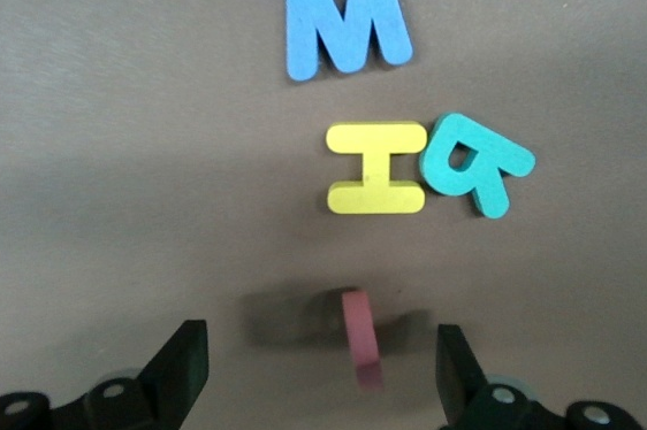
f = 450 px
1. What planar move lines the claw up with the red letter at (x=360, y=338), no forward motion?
Right: 0.5in, then up: 0.5in
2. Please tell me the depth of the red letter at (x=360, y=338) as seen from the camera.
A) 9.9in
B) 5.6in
B) 5.6in
